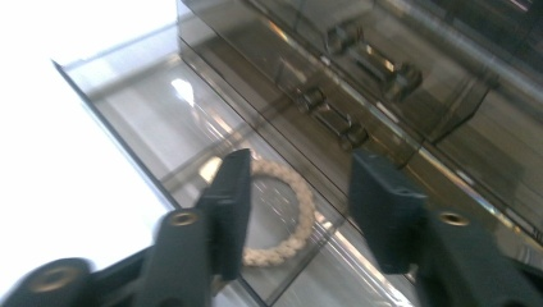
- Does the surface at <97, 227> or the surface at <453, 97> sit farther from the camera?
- The surface at <97, 227>.
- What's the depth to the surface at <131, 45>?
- About 0.187 m.
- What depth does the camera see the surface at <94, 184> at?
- About 0.137 m.
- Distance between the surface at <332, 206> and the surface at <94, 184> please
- About 0.123 m.
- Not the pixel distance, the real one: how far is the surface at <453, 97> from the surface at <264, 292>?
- About 0.110 m.
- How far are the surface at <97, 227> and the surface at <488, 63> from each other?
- About 0.161 m.
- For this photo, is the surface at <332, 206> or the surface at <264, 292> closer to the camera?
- The surface at <264, 292>.
